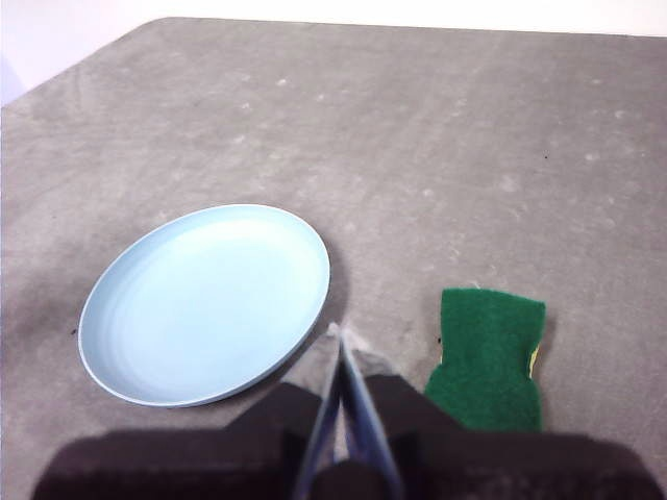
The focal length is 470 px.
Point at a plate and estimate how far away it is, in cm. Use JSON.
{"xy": [200, 309], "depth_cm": 38.8}
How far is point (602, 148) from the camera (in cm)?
46.1
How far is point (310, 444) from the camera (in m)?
0.080
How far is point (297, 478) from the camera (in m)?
0.070
